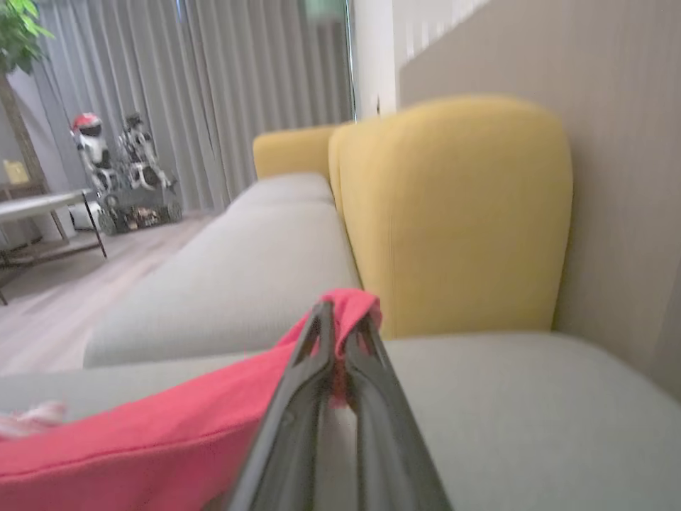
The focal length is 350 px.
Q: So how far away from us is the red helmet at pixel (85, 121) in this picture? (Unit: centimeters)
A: 318.5
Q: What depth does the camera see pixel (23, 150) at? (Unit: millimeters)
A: 2870
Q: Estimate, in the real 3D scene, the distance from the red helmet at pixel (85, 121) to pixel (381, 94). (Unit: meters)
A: 2.789
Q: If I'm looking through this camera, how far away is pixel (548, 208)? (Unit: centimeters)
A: 52.8
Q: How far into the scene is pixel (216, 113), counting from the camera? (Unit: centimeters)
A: 351.3
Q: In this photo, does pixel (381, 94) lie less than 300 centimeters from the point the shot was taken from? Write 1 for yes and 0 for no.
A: 1
